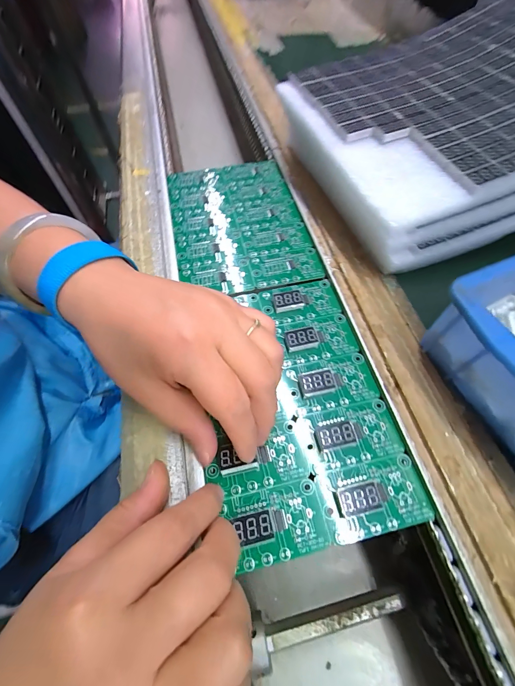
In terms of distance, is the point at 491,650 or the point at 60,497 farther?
the point at 60,497

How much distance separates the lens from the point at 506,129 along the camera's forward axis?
0.220 meters

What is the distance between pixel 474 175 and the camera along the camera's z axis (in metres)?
0.206

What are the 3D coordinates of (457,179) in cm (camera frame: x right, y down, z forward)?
(13.8, -11.2, 20.9)

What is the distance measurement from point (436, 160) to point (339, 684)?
1.253 ft

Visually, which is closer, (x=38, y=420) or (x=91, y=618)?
(x=91, y=618)

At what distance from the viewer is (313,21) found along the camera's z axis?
58.2 cm

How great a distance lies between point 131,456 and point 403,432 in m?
0.169

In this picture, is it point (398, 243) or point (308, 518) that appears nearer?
point (308, 518)

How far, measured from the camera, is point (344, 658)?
0.222 m

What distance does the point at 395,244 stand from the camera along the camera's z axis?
21.7cm

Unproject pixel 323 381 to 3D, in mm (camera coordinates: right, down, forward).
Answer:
(45, 26, 207)

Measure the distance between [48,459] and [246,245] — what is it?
0.925ft

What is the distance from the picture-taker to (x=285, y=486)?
18.1cm

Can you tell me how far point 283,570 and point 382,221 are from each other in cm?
28.3

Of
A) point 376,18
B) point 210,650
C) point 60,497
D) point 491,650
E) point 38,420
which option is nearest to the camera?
point 210,650

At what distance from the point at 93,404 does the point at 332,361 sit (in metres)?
0.289

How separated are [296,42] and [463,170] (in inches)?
21.74

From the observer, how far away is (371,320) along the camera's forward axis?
0.744ft

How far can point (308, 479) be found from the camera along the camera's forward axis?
7.19 inches

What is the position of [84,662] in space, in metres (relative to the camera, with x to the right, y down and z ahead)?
(-0.058, 0.108, 0.102)

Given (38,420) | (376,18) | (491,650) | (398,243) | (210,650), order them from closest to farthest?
(210,650), (491,650), (398,243), (38,420), (376,18)

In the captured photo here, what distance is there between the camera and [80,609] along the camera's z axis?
10.7 centimetres
